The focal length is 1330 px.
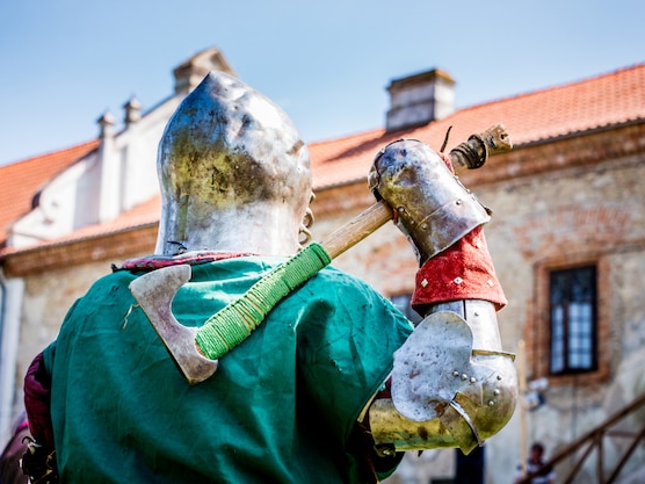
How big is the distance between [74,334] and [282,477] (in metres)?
0.64

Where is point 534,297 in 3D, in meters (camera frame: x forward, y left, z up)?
(14.32, -2.27, -0.60)

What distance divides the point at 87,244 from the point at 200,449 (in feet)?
53.6

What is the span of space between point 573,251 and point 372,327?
11.7m

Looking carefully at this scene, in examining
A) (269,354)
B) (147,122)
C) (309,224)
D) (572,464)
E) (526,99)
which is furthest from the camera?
(147,122)

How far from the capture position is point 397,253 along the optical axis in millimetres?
15469

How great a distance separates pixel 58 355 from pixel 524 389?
11.3 meters

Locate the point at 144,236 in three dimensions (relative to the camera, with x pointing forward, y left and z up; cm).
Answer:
(1779, 238, 8)

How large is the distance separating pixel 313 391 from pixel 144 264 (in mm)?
514

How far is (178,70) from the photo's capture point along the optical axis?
2111 centimetres

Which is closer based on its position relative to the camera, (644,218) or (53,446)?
(53,446)

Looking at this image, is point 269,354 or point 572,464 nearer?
point 269,354

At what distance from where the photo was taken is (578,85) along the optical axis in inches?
677

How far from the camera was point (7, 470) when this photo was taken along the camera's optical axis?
4.95 meters

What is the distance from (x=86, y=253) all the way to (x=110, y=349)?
52.9ft

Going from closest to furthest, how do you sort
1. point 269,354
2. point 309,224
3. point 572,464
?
point 269,354 < point 309,224 < point 572,464

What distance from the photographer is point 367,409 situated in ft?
8.81

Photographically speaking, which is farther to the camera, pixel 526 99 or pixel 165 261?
pixel 526 99

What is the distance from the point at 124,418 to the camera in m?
2.77

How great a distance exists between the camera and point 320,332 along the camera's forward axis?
2748 mm

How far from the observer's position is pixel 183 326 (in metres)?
2.67

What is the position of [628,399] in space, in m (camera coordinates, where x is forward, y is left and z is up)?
(13.43, -3.07, -1.58)

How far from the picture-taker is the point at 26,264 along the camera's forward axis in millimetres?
19073
